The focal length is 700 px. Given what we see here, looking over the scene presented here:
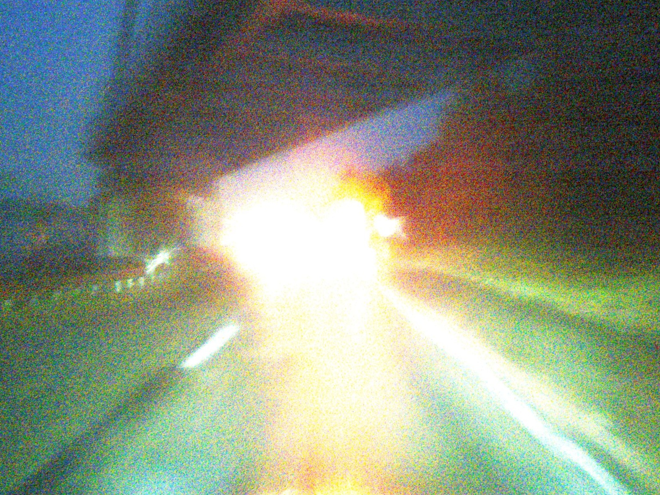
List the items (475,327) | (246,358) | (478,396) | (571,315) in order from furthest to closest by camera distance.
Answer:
1. (571,315)
2. (475,327)
3. (246,358)
4. (478,396)

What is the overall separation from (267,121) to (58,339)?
59.8 feet

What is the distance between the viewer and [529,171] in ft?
109

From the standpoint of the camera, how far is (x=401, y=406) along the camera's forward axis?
643 cm

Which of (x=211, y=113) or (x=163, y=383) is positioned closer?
(x=163, y=383)

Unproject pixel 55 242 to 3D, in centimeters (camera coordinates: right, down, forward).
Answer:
(-2895, -49, 7435)

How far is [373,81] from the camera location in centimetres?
2218

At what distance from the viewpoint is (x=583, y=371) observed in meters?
7.15

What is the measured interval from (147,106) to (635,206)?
17.6 meters

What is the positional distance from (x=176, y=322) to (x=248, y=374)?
535 cm

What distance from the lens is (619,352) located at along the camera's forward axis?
8.30 metres

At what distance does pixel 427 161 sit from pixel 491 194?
60.2ft

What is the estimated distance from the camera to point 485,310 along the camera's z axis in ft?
42.8

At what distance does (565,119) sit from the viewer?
26595 millimetres

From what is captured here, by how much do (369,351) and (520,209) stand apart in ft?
77.0

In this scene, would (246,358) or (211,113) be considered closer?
(246,358)

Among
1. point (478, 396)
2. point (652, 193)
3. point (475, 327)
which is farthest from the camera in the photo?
point (652, 193)

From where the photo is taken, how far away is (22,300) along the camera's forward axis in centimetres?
1608

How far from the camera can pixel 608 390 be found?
6300 millimetres

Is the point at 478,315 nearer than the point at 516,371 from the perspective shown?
No

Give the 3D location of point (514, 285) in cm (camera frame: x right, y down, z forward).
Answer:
(504, 98, 1893)

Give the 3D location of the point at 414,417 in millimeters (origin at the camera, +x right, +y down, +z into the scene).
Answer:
(736, 1414, 6086)

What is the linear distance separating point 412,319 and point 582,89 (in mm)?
12280
